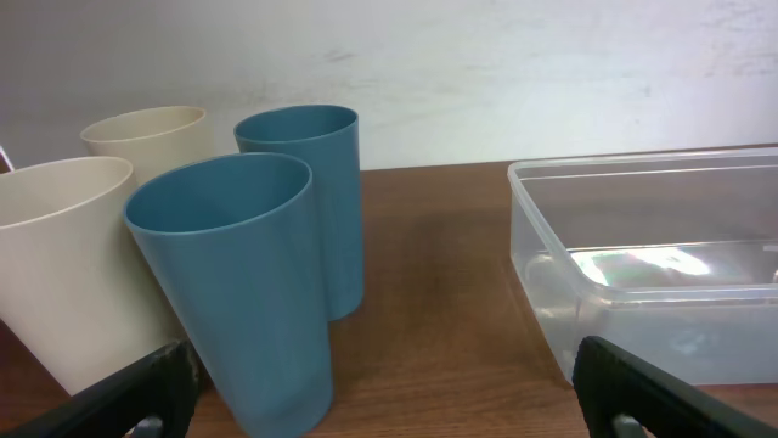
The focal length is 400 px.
Where does the cup seen at <276, 127> sit, left or right, with respect to the gripper? Answer: left
How much more forward travel do the fingers need to be level with the cup seen at <276, 127>? A rough figure will do. Answer: 10 inches
How far left/right must the TCP travel to sit in line with the container seen at <644, 230>? A rough figure will do. Answer: 10 inches to the right
Along the gripper's pointing direction, how far is the fingertip plane from the container seen at <644, 230>? A rough figure will do. Answer: 11 inches
